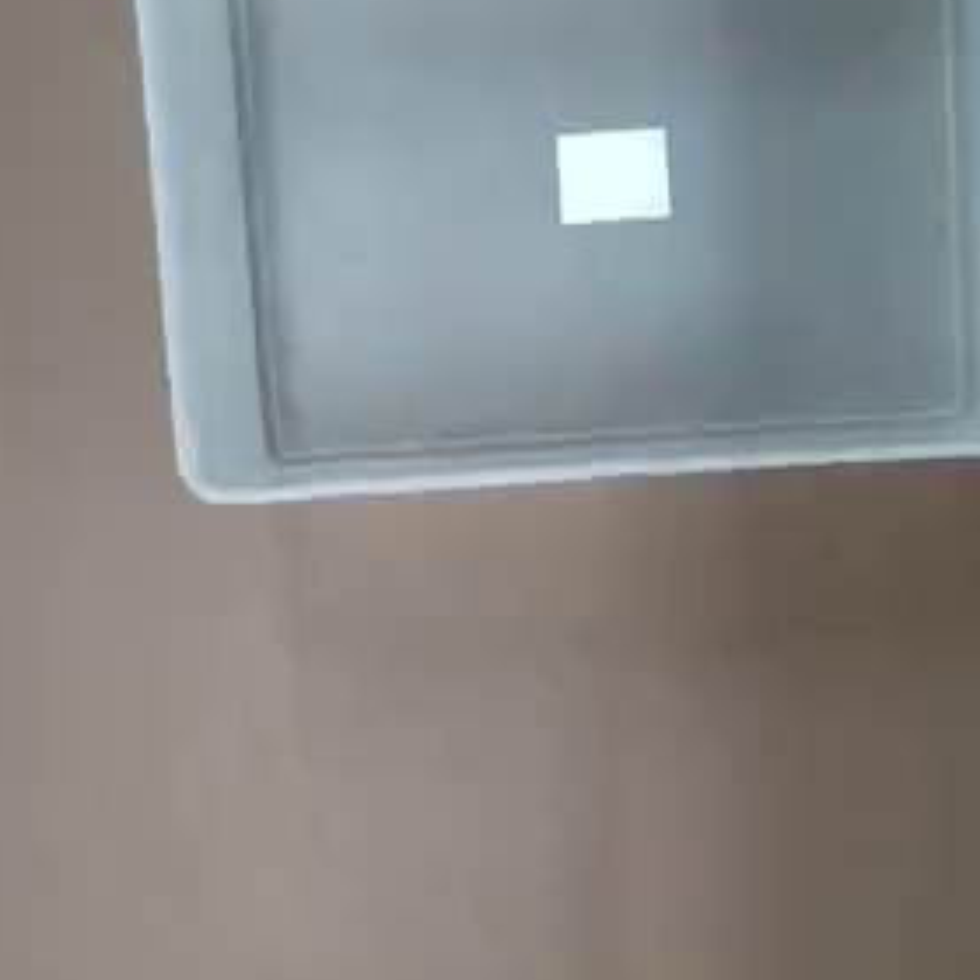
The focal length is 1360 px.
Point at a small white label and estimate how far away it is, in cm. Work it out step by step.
Location: (610, 169)
Edge pixels: (561, 179), (666, 173)
Size in pixels = √((666 − 561)² + (179 − 173)²) = 105 px
True size ≈ 4.3 cm
Distance from the camera = focal length × true size / size in pixels = 1360 × 4.3 / 105 = 55.7 cm
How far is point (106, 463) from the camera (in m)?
0.574
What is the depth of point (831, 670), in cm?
58.6
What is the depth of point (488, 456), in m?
0.568
